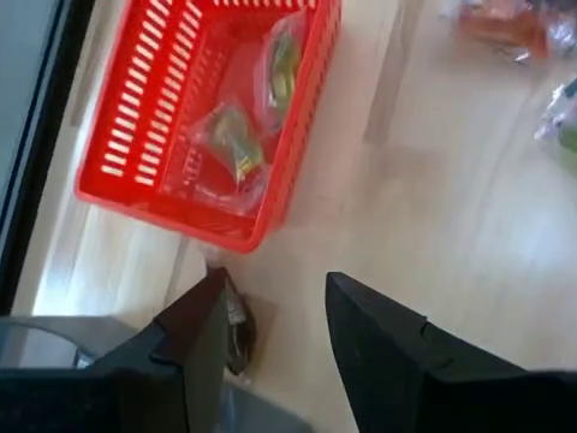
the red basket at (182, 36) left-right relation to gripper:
Left
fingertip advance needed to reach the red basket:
0.163 m
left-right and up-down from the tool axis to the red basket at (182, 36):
Left by 0.047 m and up by 0.080 m
